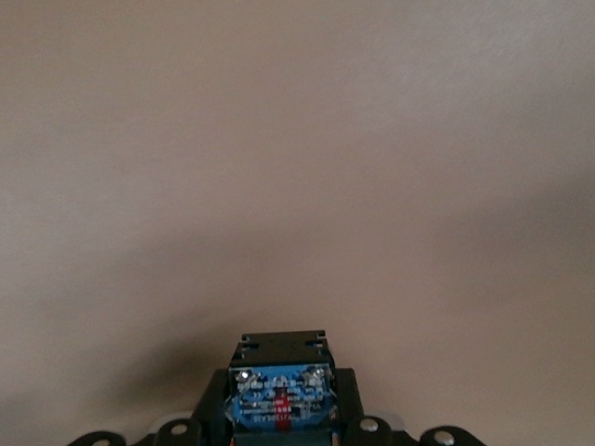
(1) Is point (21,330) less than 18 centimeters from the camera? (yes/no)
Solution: No.
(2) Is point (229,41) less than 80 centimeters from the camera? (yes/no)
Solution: Yes.
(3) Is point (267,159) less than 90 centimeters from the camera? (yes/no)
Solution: Yes.
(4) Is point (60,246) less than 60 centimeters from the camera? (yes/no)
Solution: Yes.
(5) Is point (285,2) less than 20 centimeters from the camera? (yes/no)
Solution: No.
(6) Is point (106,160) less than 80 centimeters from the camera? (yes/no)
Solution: Yes.
